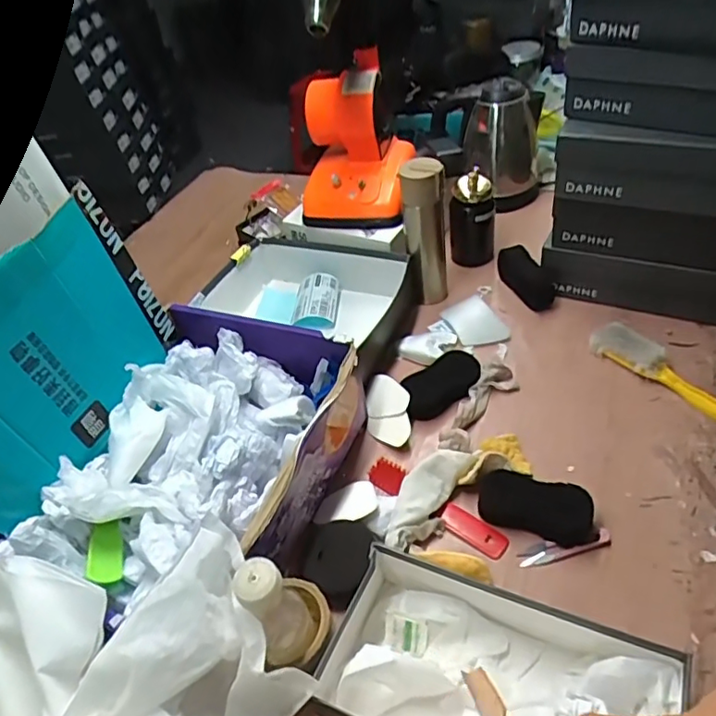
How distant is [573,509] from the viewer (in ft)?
2.157

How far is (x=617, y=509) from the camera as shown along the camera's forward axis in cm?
66.5

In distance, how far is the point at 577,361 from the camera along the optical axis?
2.768 ft

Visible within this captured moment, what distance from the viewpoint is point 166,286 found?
113.7 centimetres

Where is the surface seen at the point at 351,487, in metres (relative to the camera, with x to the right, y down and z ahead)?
(-0.009, 0.167, 0.743)

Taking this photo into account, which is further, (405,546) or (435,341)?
(435,341)

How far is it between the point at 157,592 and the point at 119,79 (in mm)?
2153

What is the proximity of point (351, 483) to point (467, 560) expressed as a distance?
0.185m

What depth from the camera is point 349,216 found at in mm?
958

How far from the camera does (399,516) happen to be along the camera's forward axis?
669mm

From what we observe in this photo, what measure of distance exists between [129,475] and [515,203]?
2.845 ft

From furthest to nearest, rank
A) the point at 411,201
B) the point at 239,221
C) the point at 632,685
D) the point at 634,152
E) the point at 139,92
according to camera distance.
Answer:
the point at 139,92 > the point at 239,221 > the point at 411,201 > the point at 634,152 > the point at 632,685

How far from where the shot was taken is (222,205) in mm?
1195

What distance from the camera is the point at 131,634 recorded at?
462mm

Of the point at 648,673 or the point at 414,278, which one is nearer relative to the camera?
the point at 648,673

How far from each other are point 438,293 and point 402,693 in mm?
595

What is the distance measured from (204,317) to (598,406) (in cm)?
54.7

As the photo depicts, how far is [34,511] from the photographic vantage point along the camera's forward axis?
26.17 inches

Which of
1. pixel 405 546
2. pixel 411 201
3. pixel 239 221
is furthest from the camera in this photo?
pixel 239 221

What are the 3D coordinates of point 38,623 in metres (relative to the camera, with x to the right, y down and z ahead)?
(-0.276, 0.230, 0.499)

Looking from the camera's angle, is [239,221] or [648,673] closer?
[648,673]

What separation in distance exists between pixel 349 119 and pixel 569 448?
1.926ft

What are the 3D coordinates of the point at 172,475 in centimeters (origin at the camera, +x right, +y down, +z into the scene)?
(-21.4, 13.6, 66.4)
